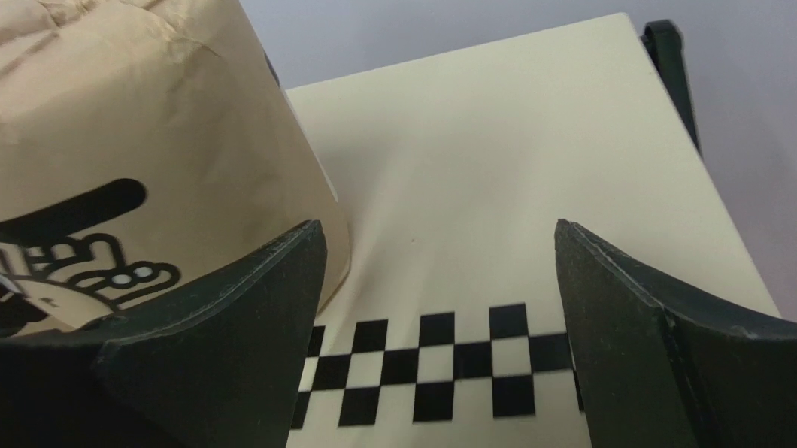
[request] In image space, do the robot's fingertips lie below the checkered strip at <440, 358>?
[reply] No
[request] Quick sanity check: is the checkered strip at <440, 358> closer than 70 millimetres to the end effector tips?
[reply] Yes
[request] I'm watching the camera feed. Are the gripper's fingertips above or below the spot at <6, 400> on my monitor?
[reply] Above
